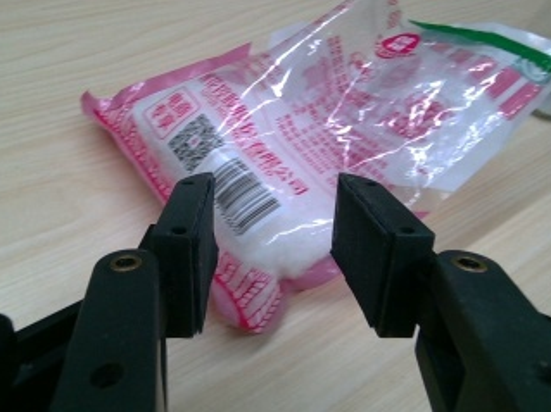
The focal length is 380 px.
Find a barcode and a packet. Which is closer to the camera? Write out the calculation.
Barcode: pixel (246, 202), depth ≈ 15.2 cm
Packet: pixel (389, 99), depth ≈ 19.1 cm
Comparison: 15.2 < 19.1
Closer to the camera: barcode
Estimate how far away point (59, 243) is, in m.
0.169
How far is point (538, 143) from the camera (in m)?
0.248
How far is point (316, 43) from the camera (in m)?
0.189
